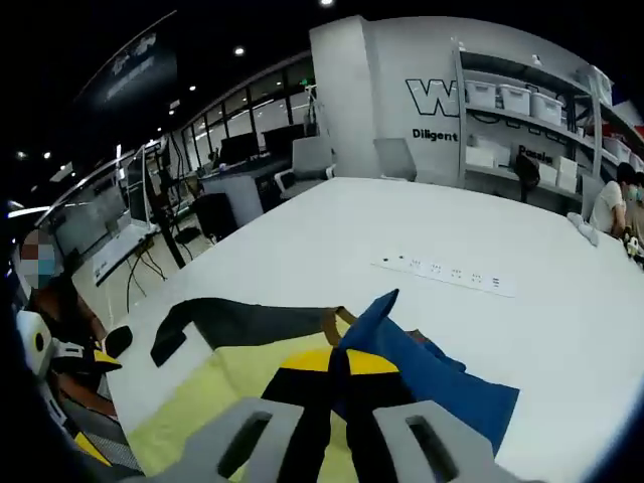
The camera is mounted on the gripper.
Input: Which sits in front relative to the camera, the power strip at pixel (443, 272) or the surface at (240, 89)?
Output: the power strip at pixel (443, 272)
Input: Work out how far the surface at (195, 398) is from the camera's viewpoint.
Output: approximately 19.3 cm
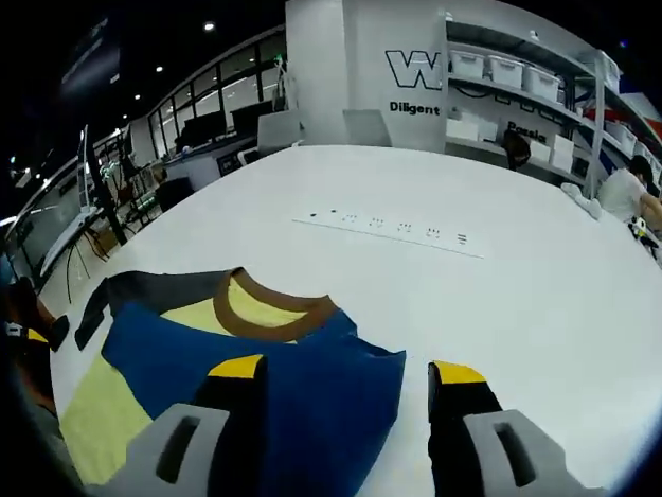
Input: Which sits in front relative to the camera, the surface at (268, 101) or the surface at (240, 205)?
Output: the surface at (240, 205)
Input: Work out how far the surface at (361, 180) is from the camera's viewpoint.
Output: approximately 47.7 cm
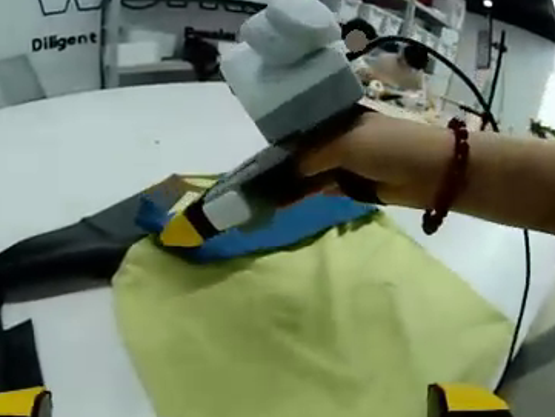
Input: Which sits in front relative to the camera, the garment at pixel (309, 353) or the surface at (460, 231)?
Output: the garment at pixel (309, 353)
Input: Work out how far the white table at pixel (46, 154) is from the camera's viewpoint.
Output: approximately 46.1 cm
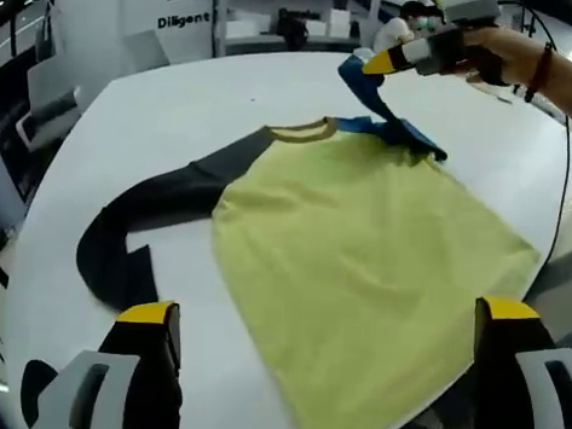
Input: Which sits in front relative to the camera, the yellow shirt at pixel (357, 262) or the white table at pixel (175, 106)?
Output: the yellow shirt
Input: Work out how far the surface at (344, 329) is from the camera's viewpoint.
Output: approximately 19.3 cm
